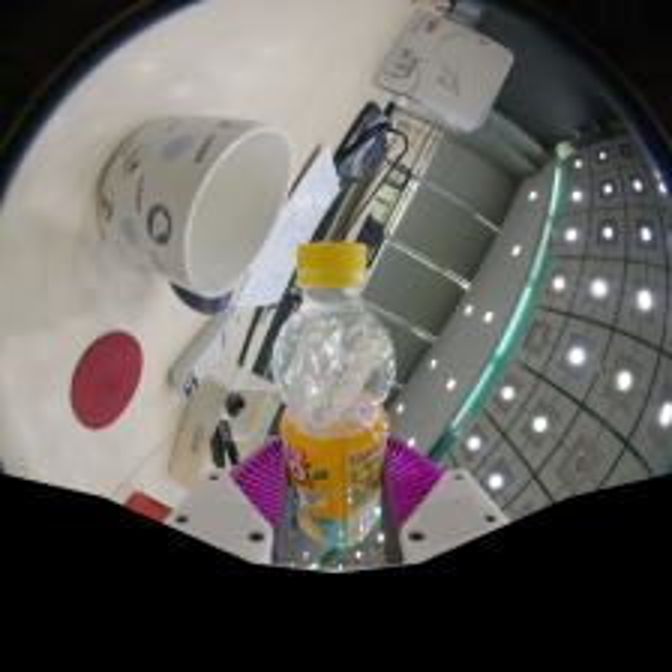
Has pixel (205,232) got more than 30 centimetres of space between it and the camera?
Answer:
No
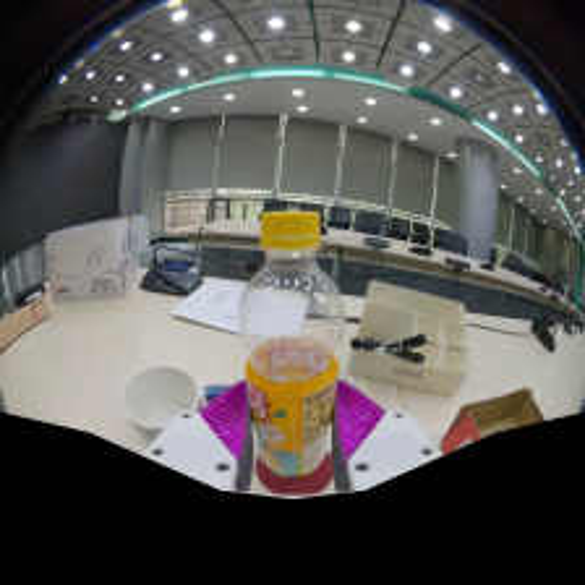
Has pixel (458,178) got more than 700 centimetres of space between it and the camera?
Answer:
No
